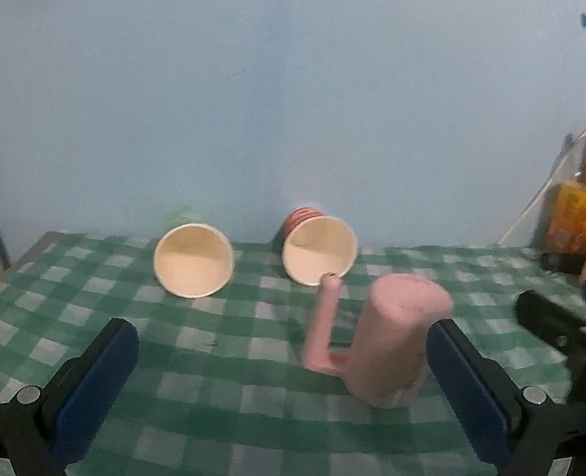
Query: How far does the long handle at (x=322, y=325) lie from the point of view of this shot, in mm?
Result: Approximately 275 mm
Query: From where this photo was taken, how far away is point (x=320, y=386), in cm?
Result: Approximately 27.6 cm
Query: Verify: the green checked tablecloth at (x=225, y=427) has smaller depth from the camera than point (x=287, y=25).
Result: Yes
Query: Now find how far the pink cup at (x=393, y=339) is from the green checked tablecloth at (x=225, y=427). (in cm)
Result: Approximately 13.8 cm
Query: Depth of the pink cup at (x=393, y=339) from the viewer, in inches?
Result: Approximately 9.0 in
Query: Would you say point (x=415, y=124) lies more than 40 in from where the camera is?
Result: No
